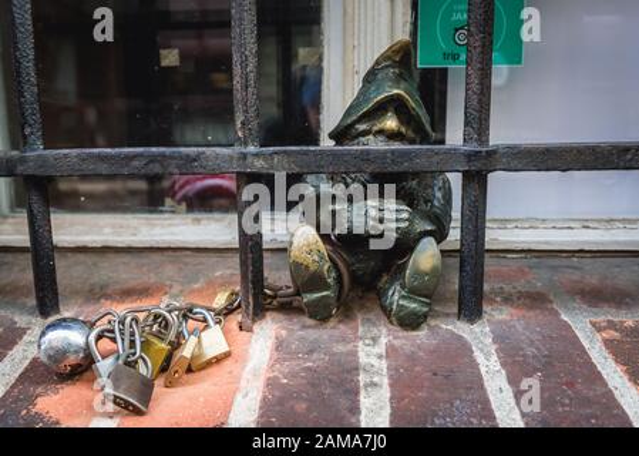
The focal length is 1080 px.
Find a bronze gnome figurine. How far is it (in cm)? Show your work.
Pixel: (409, 205)
Opposite edges: (392, 322), (403, 40)
Size in pixels = √((403 − 392)² + (322 − 40)²) = 282 px
Actual size ≈ 23.3 cm
Distance from the camera = focal length × actual size ÷ size in pixels = 1080 × 23.3 ÷ 282 = 89.2 cm
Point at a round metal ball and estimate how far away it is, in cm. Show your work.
Pixel: (66, 345)
Opposite edges: (60, 318), (70, 374)
Size in pixels = √((70 − 60)² + (374 − 318)²) = 57 px
Actual size ≈ 4.2 cm
Distance from the camera = focal length × actual size ÷ size in pixels = 1080 × 4.2 ÷ 57 = 79.6 cm
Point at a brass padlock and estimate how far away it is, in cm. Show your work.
Pixel: (158, 342)
Opposite edges: (154, 379), (161, 309)
Size in pixels = √((161 − 154)² + (379 − 309)²) = 70 px
Actual size ≈ 5.2 cm
Distance from the camera = focal length × actual size ÷ size in pixels = 1080 × 5.2 ÷ 70 = 80.2 cm
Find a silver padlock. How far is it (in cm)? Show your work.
Pixel: (131, 372)
Opposite edges: (131, 315), (131, 412)
Size in pixels = 412 − 315 = 97 px
Actual size ≈ 6.8 cm
Distance from the camera = focal length × actual size ÷ size in pixels = 1080 × 6.8 ÷ 97 = 75.7 cm
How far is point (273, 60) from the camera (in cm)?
111.6
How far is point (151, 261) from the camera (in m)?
1.046
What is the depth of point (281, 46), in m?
1.110
